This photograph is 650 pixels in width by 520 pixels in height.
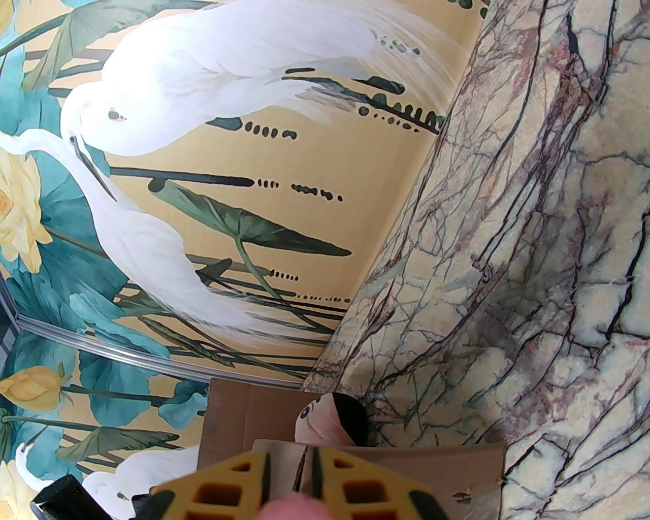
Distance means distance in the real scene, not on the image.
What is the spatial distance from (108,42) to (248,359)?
0.78 m

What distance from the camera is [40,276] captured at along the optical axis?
0.69 metres

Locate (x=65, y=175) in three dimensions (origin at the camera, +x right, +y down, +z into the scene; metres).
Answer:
(-0.412, -0.159, 0.499)

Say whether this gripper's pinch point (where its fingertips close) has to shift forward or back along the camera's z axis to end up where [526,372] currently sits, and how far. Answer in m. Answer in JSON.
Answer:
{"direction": "forward", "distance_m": 0.105}

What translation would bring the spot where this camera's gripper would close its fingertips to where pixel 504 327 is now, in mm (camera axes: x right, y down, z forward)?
(172, 4, 146)

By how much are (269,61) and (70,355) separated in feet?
3.11

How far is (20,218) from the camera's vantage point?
56.5 centimetres

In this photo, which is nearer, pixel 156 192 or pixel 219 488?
pixel 219 488

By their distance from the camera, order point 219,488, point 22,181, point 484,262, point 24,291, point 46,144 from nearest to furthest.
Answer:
point 219,488 < point 484,262 < point 46,144 < point 22,181 < point 24,291

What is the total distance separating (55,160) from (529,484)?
759mm

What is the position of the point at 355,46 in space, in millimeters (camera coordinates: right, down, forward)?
(80, -274, 359)

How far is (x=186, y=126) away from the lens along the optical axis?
0.45 metres

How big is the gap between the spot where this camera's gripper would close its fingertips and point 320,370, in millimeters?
684

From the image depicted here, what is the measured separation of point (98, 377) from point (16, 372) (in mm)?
301

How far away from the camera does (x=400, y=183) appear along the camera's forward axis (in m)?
0.49

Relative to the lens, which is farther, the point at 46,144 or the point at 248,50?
the point at 46,144

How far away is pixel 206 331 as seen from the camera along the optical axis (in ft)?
2.58

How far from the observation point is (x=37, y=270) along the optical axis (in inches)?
26.63

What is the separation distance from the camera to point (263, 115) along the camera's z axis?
436 mm

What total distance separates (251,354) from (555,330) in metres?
0.75

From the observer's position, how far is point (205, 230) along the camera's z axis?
0.58 m

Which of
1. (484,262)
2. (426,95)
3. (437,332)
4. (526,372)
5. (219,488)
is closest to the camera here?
(219,488)

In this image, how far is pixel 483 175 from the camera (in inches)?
11.67

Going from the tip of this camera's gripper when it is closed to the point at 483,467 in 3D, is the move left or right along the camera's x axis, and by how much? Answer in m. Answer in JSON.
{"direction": "right", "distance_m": 0.139}

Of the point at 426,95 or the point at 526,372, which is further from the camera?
the point at 426,95

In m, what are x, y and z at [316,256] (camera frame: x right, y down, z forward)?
(0.042, -0.012, 0.606)

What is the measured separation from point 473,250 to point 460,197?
7.1cm
